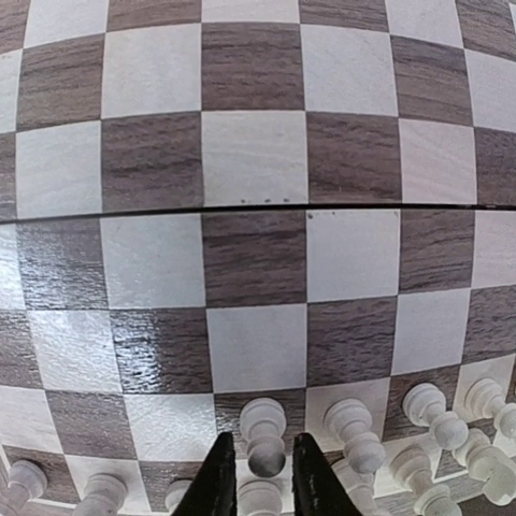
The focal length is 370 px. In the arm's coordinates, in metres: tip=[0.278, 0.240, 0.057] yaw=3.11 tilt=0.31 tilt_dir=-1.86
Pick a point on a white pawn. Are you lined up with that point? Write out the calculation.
White pawn: pixel (264, 425)
Where the gripper would land: (264, 450)
Gap right in the image ~ 0.002 m
Gap up in the image ~ -0.001 m
Image right, in the arm's axes = (cos(yaw), sin(yaw)) = (cos(3.11), sin(3.11)) = (-1.000, 0.032)
Image up, in the arm's axes = (-sin(yaw), cos(yaw)) = (-0.032, -1.000)
Move = gap right * image right + gap up * image up = 0.002 * (-1.000, 0.032) + (-0.001) * (-0.032, -1.000) = (-0.002, 0.001) m
Target = tip + move = (0.278, 0.240) + (-0.002, 0.001) = (0.276, 0.241) m
Length of the move = sqrt((-0.002)**2 + 0.001**2) = 0.002 m
Lined up (within 0.02 m)? 0.002 < 0.02, so yes
